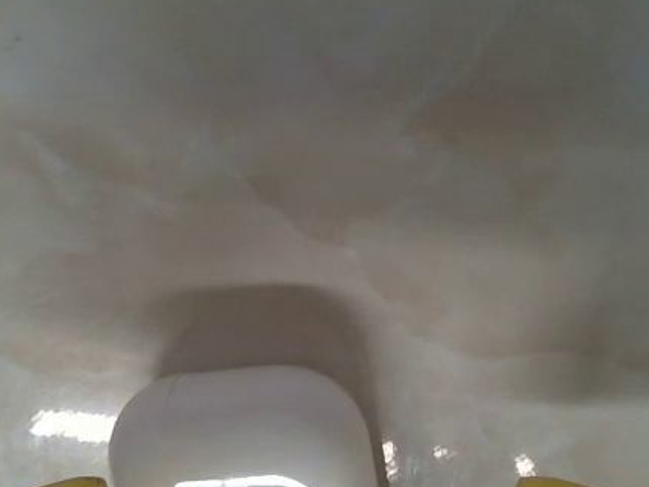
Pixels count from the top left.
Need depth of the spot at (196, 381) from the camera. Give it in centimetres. About 9.7 centimetres.
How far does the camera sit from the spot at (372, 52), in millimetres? Depth: 89 millimetres.
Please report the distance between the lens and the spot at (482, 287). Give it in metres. 0.099 metres.
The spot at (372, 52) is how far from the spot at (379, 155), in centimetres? roughly 1.5 centimetres
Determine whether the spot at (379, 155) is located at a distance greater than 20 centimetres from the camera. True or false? false
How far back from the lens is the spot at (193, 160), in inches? Its depth is about 3.8 inches.
